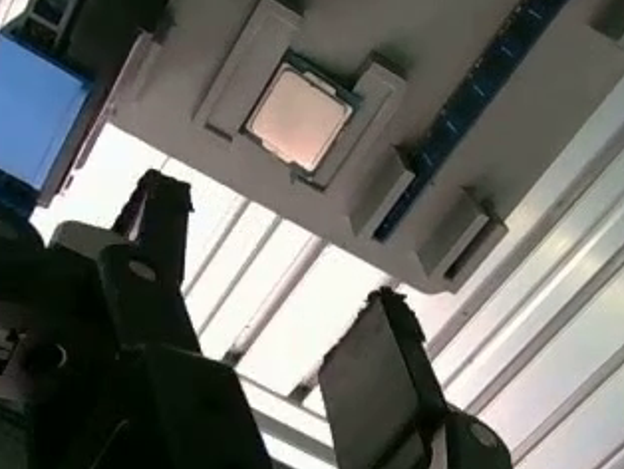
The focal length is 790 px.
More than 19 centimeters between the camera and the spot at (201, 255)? yes
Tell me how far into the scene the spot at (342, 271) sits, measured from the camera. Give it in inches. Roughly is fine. roughly 14 inches
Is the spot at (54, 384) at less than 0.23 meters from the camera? yes
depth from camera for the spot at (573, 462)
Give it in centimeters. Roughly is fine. roughly 42 centimeters
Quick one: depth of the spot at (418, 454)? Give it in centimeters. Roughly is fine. roughly 12 centimeters
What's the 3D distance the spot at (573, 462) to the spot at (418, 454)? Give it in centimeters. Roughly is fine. roughly 34 centimeters
